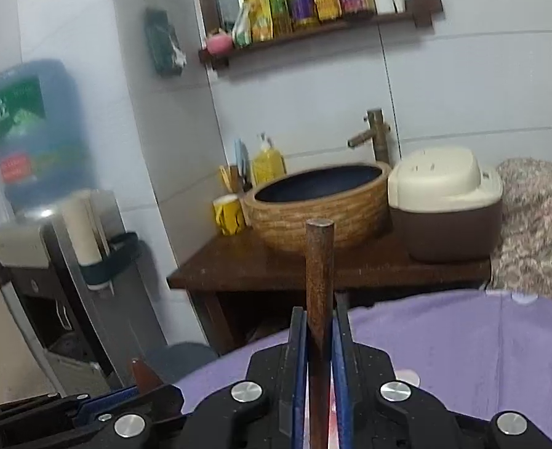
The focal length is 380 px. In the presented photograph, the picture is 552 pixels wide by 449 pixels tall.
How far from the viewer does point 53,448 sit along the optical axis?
0.12m

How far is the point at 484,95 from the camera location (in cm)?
93.5

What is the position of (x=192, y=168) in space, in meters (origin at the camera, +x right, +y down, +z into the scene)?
(-0.257, -0.169, 1.129)

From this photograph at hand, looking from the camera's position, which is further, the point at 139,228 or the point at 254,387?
the point at 139,228

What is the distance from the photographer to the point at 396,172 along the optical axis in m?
0.73

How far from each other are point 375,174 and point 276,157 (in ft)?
1.20

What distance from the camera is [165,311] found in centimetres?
112.4

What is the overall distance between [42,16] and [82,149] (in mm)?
489

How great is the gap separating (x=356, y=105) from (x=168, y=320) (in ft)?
2.89

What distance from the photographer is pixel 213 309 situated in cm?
98.4

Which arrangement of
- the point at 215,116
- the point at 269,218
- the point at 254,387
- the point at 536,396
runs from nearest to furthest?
the point at 254,387 < the point at 536,396 < the point at 269,218 < the point at 215,116

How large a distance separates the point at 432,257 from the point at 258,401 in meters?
0.69

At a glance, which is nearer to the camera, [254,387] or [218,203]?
[254,387]

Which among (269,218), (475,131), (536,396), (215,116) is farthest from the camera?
(215,116)

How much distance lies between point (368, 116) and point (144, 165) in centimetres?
62.1

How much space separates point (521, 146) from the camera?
0.94 meters

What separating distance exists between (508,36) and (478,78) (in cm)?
16.6

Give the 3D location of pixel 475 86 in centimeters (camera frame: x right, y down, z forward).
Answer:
(56.9, -40.4, 93.5)

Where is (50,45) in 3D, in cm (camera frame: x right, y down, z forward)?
(-71.3, -53.8, 92.2)

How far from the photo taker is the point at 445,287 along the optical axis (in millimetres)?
718

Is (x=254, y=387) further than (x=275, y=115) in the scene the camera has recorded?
No

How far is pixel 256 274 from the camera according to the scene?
0.87 metres

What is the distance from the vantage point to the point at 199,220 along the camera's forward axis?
3.761ft
